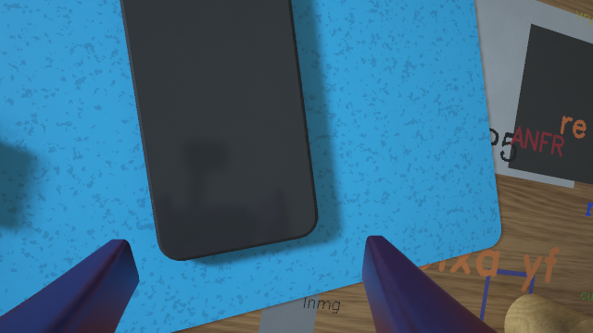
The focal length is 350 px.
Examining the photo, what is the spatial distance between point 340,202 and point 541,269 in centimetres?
13.4

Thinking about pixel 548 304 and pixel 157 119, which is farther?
pixel 548 304

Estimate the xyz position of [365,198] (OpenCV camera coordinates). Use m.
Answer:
(0.035, 0.016, 0.178)

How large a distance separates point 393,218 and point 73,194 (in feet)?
0.484

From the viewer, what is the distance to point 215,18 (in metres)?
0.150

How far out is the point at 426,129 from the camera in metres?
0.185

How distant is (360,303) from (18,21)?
19.6 cm

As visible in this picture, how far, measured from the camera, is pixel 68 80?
0.474ft

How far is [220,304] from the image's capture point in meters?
0.162

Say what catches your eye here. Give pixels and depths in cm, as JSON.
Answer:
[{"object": "phone", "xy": [220, 123], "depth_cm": 15.1}]

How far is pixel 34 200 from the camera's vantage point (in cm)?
14.3

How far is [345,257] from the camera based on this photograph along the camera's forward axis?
17.6 centimetres

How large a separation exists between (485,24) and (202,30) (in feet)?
0.496

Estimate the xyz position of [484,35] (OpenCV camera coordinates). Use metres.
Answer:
(0.103, -0.072, 0.193)

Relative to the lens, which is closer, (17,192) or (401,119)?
(17,192)

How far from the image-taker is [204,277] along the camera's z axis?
160mm

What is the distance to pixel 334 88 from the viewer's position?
17.2cm

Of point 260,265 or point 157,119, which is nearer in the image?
point 157,119
